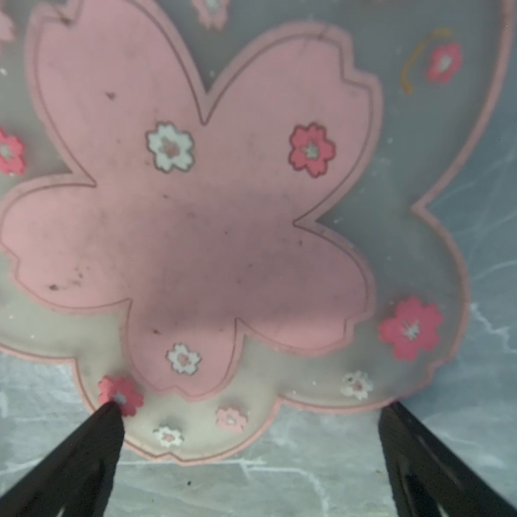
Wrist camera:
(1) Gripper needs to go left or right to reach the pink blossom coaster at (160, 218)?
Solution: Left.
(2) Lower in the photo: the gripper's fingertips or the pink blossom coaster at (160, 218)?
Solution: The gripper's fingertips.
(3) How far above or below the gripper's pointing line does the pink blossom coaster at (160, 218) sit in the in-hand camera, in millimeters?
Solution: 61 mm up.
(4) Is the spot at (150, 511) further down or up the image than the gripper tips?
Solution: Down.
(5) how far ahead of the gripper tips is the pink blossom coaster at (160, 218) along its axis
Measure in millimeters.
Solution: ~9 mm.
